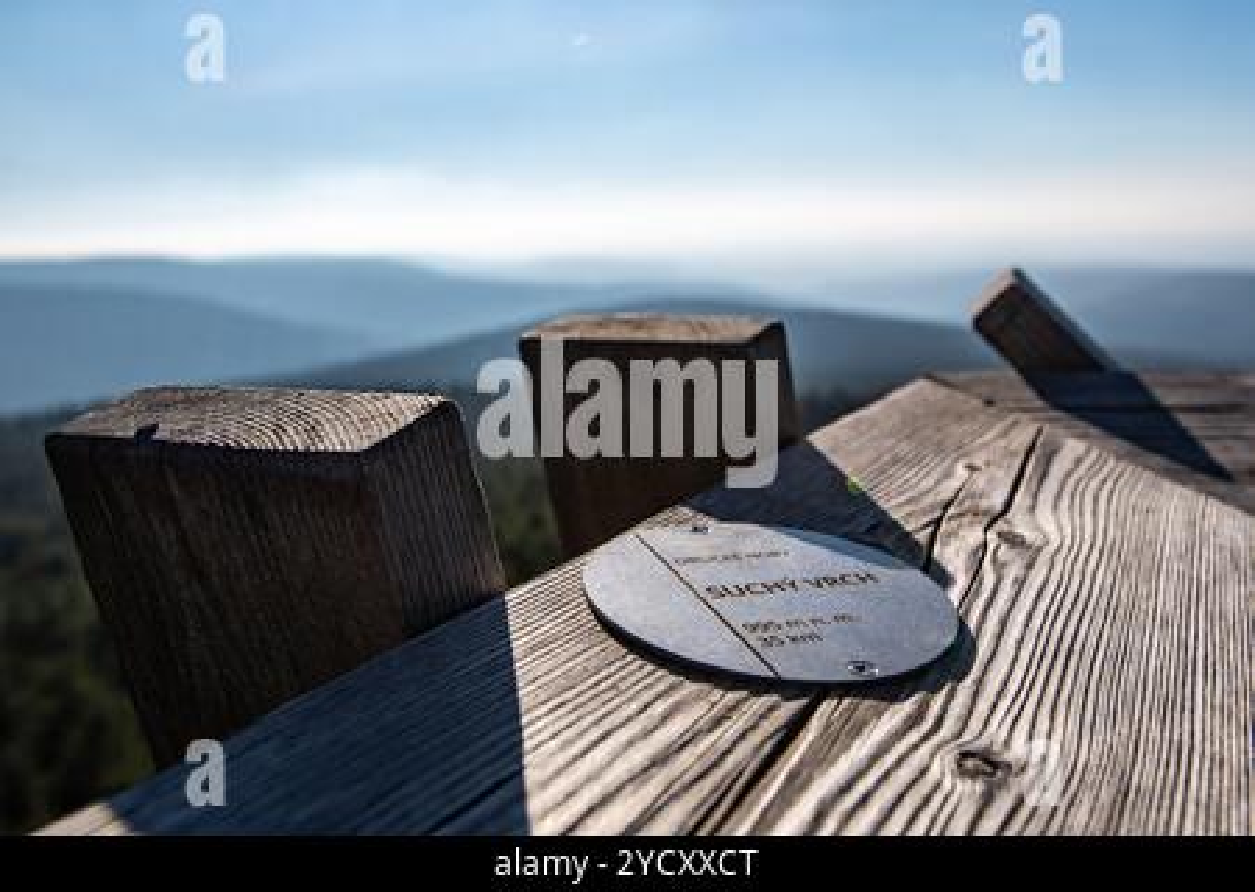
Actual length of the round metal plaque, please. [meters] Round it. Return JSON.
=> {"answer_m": 0.10}
